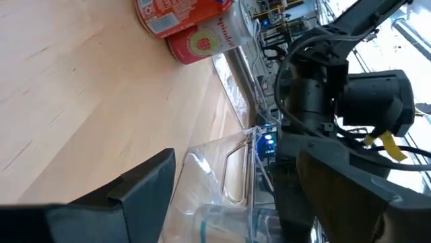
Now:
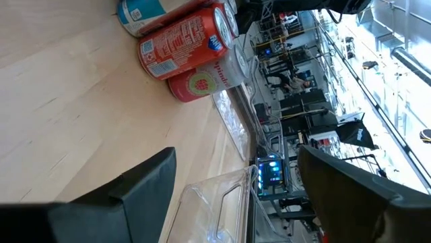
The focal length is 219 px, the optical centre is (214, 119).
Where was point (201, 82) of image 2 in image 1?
[203, 41]
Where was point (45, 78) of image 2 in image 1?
[34, 24]
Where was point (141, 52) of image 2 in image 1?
[139, 5]
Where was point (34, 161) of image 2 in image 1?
[31, 113]
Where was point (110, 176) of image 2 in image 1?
[112, 134]
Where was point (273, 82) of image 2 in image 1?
[269, 54]
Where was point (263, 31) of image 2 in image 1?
[261, 1]
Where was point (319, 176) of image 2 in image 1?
on the gripper
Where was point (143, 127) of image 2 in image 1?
[143, 87]
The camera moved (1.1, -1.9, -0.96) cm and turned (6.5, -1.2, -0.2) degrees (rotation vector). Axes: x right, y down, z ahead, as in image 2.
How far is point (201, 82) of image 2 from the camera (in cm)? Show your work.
In image 1: (203, 41)
Lens distortion: small
With the camera's turn undone = (203, 41) rotated by (-6.5, 1.2, 0.2) degrees = (208, 68)
Disparity in y = 68 - 82 = -14 px
Pixels from centre = 68 - 119 = -51 px
Depth = (focal length · move down - pixels from centre · move ahead) / disparity = (219 · (-1.9) - (-51) · (-0.96)) / (-14) = (-416.1 - 48.96) / (-14) = -465.06 / (-14) = 33.2 cm
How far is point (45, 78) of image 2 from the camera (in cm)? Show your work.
In image 1: (34, 24)
Lens distortion: small
With the camera's turn undone = (34, 24) rotated by (-6.5, 1.2, 0.2) degrees = (49, 53)
Disparity in y = 53 - 78 = -25 px
Pixels from centre = 53 - 119 = -66 px
Depth = (focal length · move down - pixels from centre · move ahead) / disparity = (219 · (-1.9) - (-66) · (-0.96)) / (-25) = (-416.1 - 63.36) / (-25) = -479.46 / (-25) = 19.2 cm
